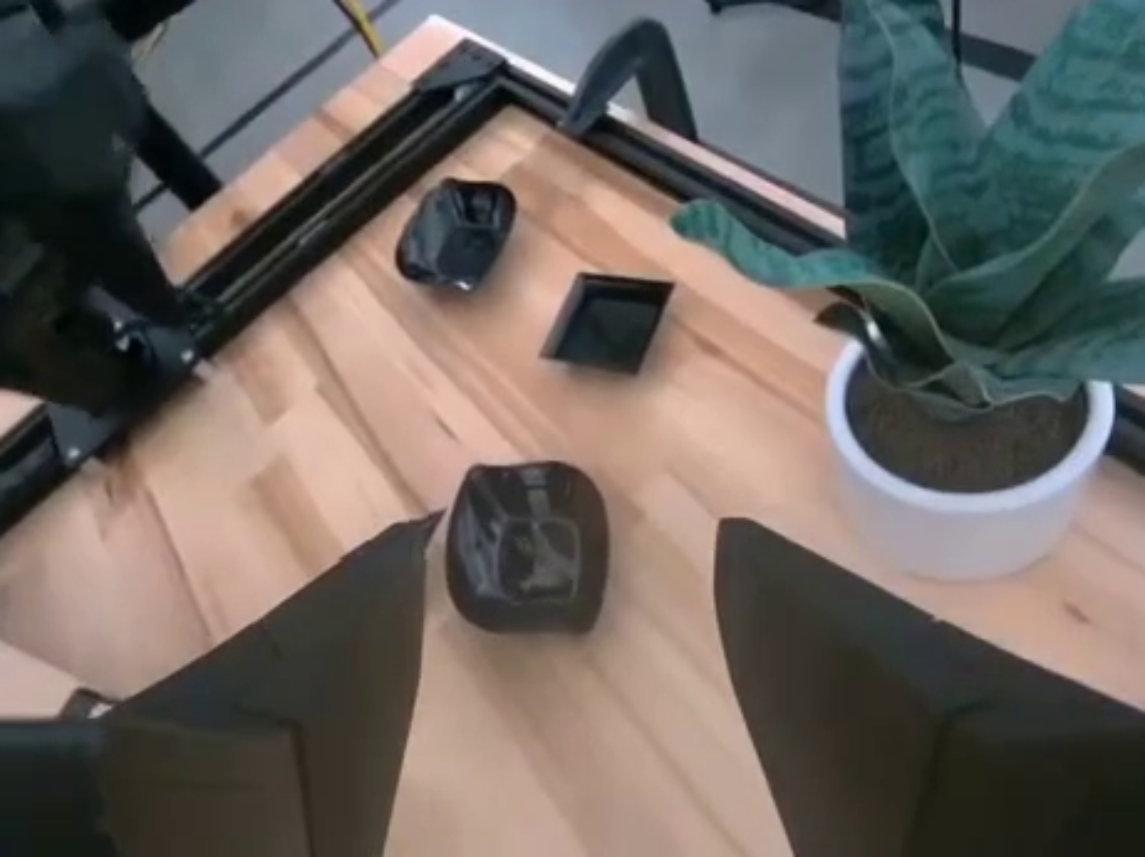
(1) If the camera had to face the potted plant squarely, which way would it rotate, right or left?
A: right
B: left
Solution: A
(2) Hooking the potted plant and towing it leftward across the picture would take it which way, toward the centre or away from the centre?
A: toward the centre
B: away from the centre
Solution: A
